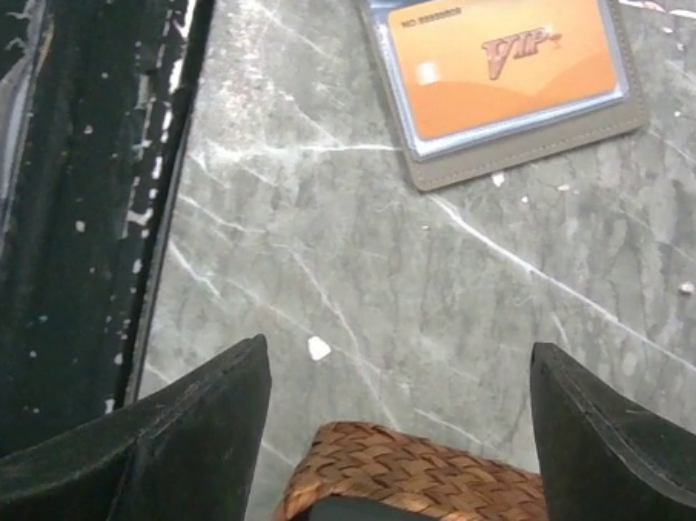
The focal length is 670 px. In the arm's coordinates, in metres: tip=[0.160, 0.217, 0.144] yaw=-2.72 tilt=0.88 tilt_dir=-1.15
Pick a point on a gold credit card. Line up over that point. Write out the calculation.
Gold credit card: pixel (501, 46)
Spot straight below the gripper: (407, 322)
Gap right in the image ≈ 0.039 m
Gap up in the image ≈ 0.114 m
Image right, in the arm's axes = (cos(yaw), sin(yaw)) = (cos(-2.72), sin(-2.72)) = (-0.912, -0.409)
Image up, in the arm's axes = (-sin(yaw), cos(yaw)) = (0.409, -0.912)
Move = gap right × image right + gap up × image up = 0.039 × (-0.912, -0.409) + 0.114 × (0.409, -0.912) = (0.011, -0.120) m
Target = tip + move = (0.160, 0.217) + (0.011, -0.120) = (0.171, 0.097) m
Distance to move = √(0.011² + (-0.120)²) = 0.121 m
Lined up to begin with (within 0.02 m)? 0.121 ≥ 0.02, so no
